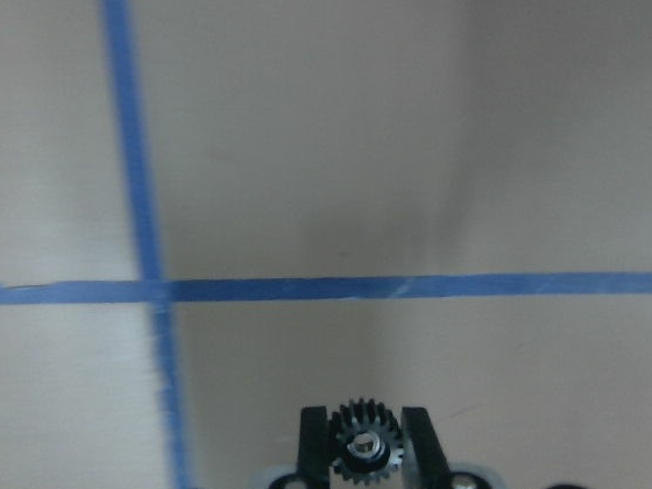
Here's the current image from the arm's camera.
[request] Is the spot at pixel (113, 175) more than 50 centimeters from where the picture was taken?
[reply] No
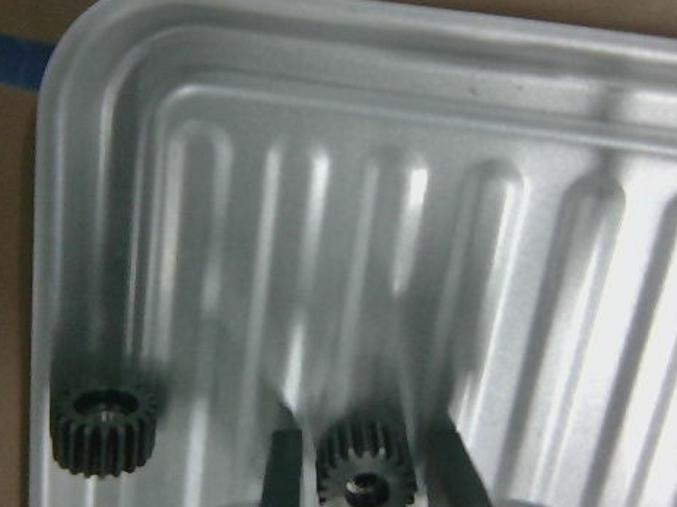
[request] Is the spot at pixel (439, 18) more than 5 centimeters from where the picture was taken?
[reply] Yes
